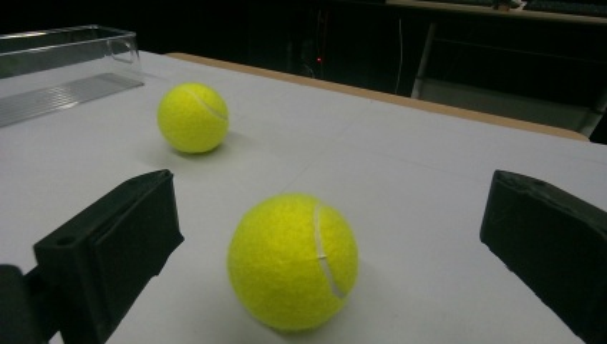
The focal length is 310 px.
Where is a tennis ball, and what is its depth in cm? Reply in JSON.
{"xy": [294, 250], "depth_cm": 13.1}
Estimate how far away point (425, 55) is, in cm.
151.3
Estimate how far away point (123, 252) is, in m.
0.065
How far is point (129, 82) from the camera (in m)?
0.447
